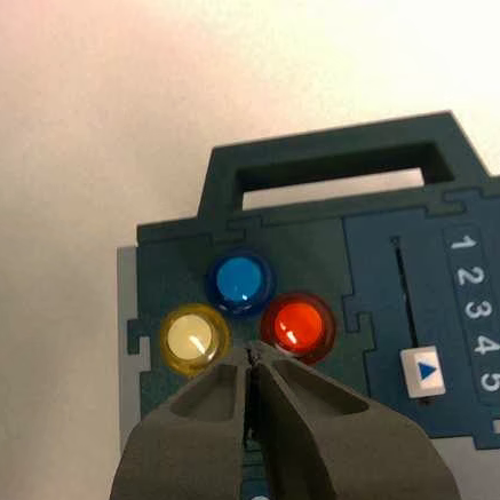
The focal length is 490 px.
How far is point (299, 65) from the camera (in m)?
0.35
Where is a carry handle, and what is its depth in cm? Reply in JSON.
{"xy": [335, 171], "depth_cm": 24.1}
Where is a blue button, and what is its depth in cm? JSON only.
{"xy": [241, 283], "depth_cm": 21.5}
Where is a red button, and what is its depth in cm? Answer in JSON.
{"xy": [298, 326], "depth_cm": 20.5}
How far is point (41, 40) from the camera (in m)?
0.40
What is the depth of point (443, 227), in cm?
21.4
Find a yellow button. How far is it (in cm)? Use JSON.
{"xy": [193, 339], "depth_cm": 21.2}
